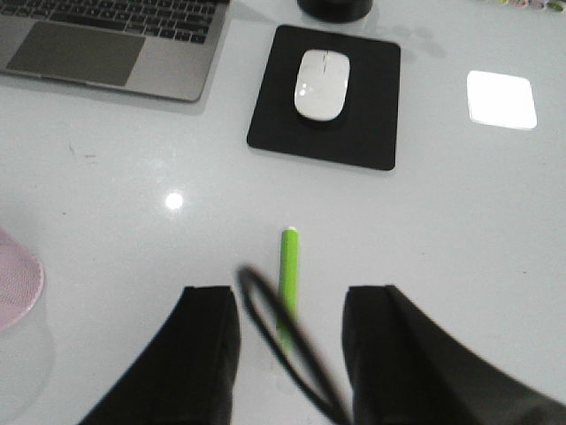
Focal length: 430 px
Relative to the camera, is the spot at (493, 124) nearer than the spot at (195, 216)?
No
Guess how far the spot at (534, 292) is from the lens. In cm, please.
41.2 centimeters
What's the camera's distance to the spot at (341, 280)? In cm, please.
40.5 centimeters
Is the spot at (286, 184) farther from the camera than the spot at (470, 50)?
No
From where this photo was taken, how far away is the spot at (261, 309)? In cm, please.
38.7 centimeters
